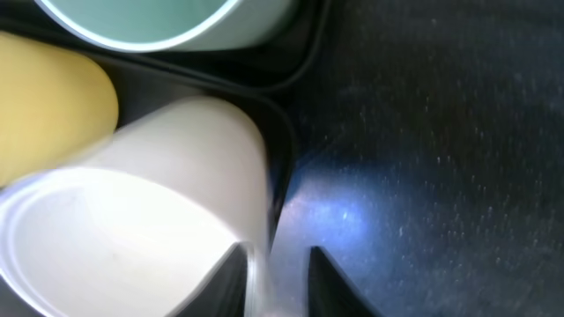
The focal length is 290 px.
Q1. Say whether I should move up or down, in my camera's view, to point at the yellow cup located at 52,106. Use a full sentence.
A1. To face the yellow cup located at 52,106 head-on, the arm should shift in its camera frame up.

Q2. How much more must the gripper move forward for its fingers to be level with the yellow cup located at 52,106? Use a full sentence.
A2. Along the gripper's pointing direction, the yellow cup located at 52,106 lies ahead of the fingertips by 5 centimetres.

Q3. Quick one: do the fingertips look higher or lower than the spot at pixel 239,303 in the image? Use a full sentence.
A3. The fingertips are higher in the image.

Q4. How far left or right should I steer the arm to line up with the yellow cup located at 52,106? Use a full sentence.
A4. The TCP must translate sideways to align with the yellow cup located at 52,106, by 10 centimetres to the left.

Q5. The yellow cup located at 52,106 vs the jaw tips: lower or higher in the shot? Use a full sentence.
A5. In the shot, the yellow cup located at 52,106 appears higher than the jaw tips.

